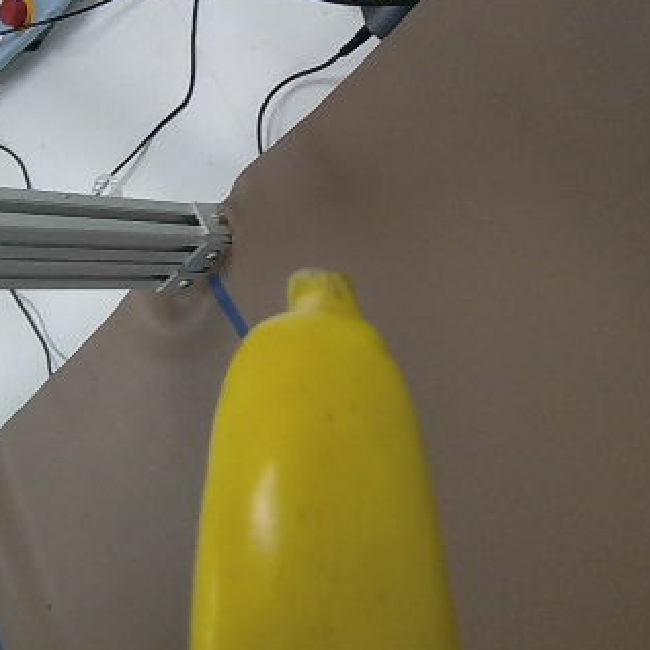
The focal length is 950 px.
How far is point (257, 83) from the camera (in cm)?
77.8
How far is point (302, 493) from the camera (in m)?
0.13
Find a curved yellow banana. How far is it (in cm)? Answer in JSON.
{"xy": [322, 612], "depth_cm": 12.1}
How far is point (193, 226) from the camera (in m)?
0.61
